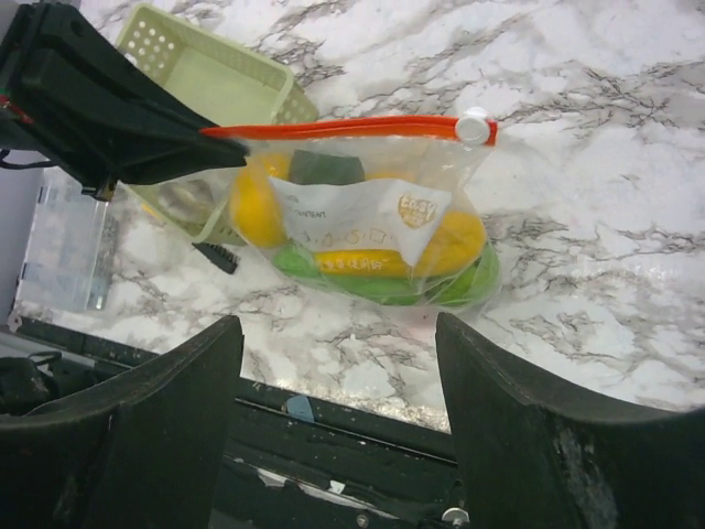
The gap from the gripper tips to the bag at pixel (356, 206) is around 12.6 cm.
